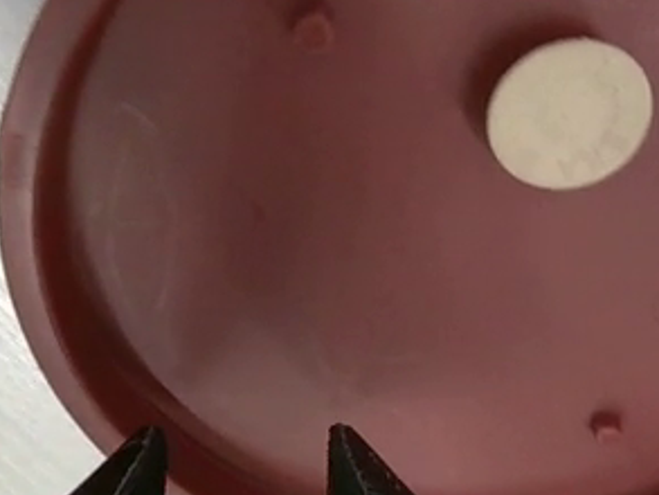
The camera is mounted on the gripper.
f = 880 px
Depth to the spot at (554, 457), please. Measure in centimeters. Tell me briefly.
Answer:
The depth is 16.0 centimeters.
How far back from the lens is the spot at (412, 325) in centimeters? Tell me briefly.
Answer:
That's 14.5 centimeters.
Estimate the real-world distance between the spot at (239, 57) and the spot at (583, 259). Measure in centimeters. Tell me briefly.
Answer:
roughly 6.0 centimeters
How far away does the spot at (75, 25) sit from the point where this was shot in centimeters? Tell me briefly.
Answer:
11.5 centimeters, roughly.
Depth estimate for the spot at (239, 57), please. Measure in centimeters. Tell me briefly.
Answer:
The camera is 12.2 centimeters from the spot at (239, 57).
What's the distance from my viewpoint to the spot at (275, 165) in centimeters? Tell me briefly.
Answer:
The depth is 13.0 centimeters.
